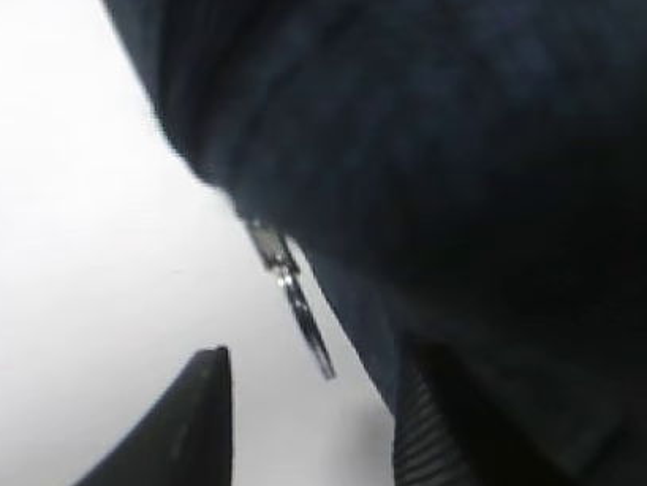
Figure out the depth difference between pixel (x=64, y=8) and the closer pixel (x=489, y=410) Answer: ~16.1 cm
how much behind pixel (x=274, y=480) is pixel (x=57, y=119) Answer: ~5.7 cm
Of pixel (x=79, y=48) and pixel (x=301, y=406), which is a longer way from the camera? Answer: pixel (x=79, y=48)
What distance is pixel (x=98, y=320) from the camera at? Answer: ~20.4 cm
